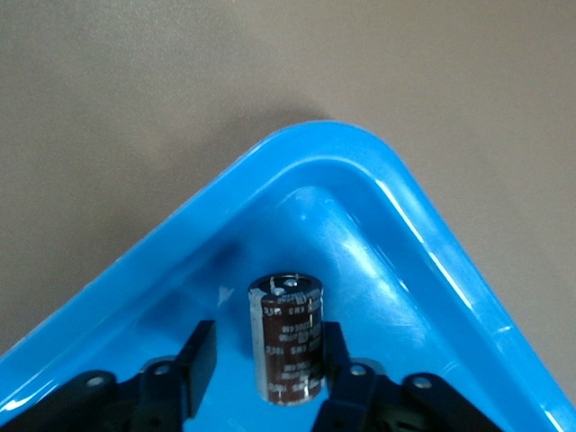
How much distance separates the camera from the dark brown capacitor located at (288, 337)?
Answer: The dark brown capacitor located at (288, 337) sits about 129 mm away.
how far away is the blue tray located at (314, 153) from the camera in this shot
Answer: About 115 mm.
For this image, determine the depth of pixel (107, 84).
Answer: It's about 135 mm away.
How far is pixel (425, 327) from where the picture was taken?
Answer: About 164 mm.
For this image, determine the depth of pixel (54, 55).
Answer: Its depth is about 131 mm.
